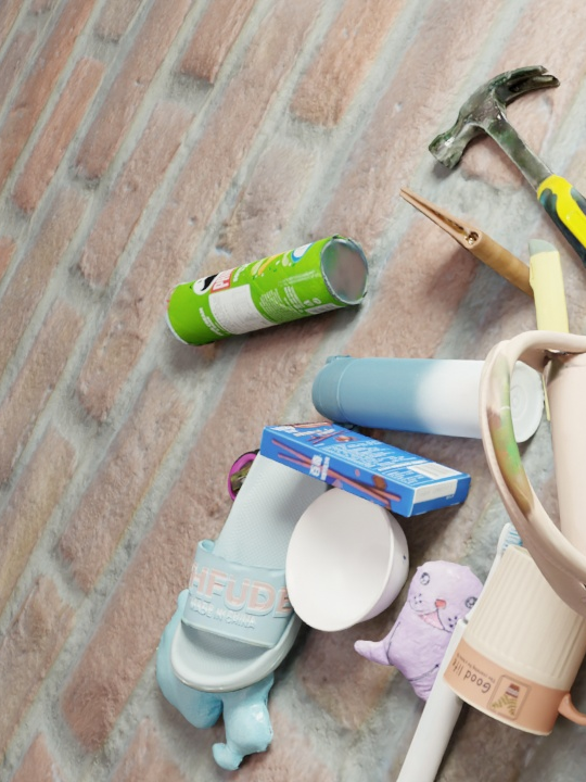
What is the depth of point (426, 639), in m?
0.756
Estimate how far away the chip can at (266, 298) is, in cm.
101.2
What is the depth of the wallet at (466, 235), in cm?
82.7
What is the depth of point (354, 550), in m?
0.793
